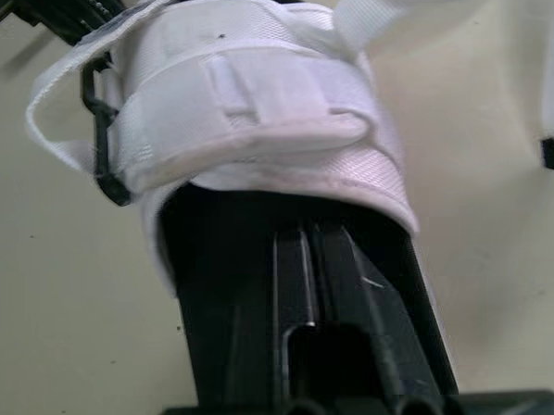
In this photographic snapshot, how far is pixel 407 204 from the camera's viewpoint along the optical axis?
0.092m

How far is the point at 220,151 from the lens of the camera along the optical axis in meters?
0.077

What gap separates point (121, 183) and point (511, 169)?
5.08 inches

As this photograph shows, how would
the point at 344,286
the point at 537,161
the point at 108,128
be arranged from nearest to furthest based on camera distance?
the point at 344,286
the point at 108,128
the point at 537,161

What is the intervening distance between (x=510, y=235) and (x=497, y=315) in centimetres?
2.8

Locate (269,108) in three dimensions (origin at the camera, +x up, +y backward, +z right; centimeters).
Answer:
(2.2, -7.9, -0.2)

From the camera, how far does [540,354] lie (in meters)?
0.112

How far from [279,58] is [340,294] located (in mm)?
59

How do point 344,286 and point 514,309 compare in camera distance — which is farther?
point 514,309

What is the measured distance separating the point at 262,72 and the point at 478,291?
0.100 m

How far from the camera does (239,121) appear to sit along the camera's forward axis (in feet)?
0.256

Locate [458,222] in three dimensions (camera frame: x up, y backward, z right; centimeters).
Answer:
(-0.5, -12.5, 6.4)

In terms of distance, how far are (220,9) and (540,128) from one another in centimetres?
12.1

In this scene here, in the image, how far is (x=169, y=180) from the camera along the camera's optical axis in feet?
0.258

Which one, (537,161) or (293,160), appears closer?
(293,160)

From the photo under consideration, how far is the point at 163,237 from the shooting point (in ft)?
0.308

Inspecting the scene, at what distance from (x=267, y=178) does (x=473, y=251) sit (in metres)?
0.086

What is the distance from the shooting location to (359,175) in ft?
0.274

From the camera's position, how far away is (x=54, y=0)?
15.1 cm

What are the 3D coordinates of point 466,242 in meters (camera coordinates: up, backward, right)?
(-0.012, -0.124, 0.066)

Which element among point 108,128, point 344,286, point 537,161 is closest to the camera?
point 344,286

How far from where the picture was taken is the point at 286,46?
0.094 metres

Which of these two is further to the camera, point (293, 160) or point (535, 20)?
point (535, 20)
